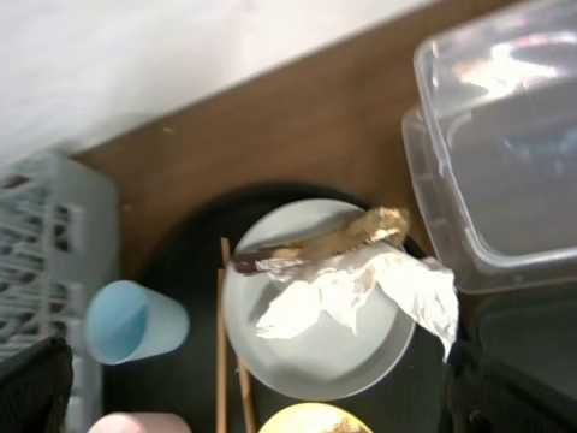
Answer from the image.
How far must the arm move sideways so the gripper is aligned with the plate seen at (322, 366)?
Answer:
The horizontal offset in the image from the tool tip to the plate seen at (322, 366) is 0.060 m right.
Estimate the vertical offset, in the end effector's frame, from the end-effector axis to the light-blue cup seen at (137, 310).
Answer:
The gripper's vertical error to the light-blue cup seen at (137, 310), expressed in its own frame, is 0.188 m down.
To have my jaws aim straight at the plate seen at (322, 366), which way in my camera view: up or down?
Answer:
In the camera picture, the vertical way to aim at the plate seen at (322, 366) is down.
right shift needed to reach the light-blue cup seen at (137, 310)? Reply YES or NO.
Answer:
NO
